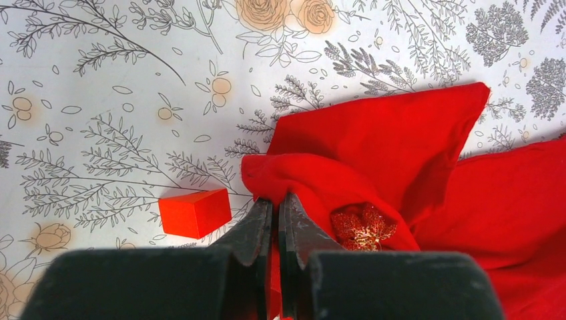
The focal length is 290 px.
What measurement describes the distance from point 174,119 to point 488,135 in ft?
0.936

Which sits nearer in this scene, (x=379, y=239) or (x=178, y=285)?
(x=178, y=285)

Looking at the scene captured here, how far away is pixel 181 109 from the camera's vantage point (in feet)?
0.634

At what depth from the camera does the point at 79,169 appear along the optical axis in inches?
7.12

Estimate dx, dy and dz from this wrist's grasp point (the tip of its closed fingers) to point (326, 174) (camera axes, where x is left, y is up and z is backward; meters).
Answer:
(-0.030, 0.011, -0.041)

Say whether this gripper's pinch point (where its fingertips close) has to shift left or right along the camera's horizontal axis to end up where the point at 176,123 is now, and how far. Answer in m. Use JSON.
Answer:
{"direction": "left", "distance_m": 0.071}

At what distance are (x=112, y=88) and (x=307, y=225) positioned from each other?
0.159m

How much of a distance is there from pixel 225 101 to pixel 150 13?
0.231ft

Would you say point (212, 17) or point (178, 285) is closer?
point (178, 285)

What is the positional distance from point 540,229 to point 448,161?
16.2 cm

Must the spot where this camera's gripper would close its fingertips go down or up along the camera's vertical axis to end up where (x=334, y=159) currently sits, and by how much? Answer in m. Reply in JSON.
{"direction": "up", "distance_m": 0.021}

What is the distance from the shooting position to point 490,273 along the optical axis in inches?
11.61

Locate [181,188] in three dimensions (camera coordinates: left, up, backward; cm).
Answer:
(7.2, -1.8, -20.1)

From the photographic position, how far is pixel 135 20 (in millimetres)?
178

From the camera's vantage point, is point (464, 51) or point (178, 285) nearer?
point (178, 285)

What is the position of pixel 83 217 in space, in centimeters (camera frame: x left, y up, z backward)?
(13.2, -3.6, -18.6)

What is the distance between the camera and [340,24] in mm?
217

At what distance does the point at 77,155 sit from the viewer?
18.0 cm

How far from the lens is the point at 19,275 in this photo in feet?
0.592

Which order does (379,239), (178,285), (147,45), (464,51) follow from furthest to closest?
(464,51) > (379,239) > (147,45) > (178,285)

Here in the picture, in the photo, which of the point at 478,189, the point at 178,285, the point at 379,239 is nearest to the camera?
the point at 178,285

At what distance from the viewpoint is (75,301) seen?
0.029 metres

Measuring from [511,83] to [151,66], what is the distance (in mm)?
320

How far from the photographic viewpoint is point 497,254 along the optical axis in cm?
29.7

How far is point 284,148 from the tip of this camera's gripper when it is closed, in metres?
0.069

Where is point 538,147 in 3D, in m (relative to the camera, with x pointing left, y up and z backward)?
(-0.259, 0.016, -0.288)

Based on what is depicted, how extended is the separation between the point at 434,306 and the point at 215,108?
190mm
